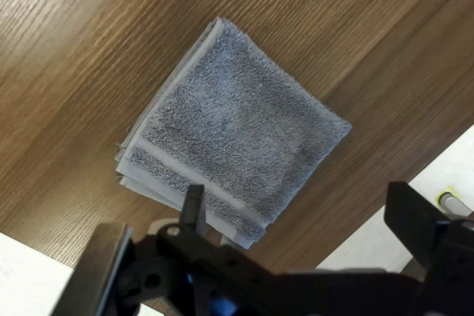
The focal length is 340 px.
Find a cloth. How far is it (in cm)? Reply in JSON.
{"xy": [240, 126], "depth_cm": 30.5}
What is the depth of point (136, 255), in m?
0.110
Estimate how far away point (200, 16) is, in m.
0.282
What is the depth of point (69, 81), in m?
0.284
